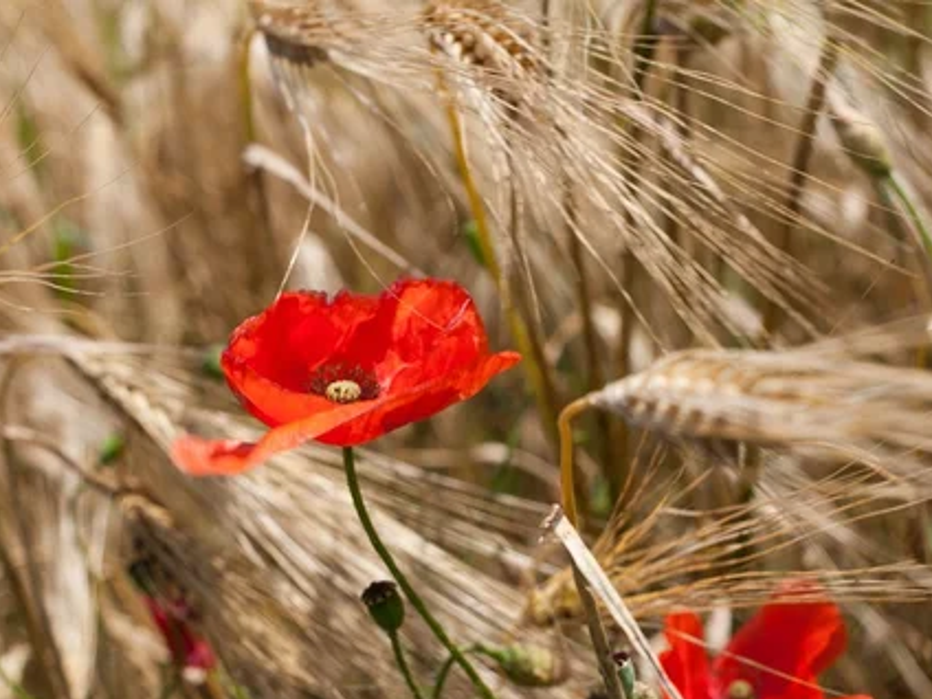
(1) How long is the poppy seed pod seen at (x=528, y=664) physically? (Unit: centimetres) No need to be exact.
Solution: about 2 centimeters
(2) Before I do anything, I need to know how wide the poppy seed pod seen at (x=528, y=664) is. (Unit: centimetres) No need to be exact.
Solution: about 1 centimeter
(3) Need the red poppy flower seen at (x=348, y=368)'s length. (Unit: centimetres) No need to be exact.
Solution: about 7 centimeters
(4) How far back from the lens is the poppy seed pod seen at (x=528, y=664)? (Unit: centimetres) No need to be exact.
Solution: about 56 centimeters
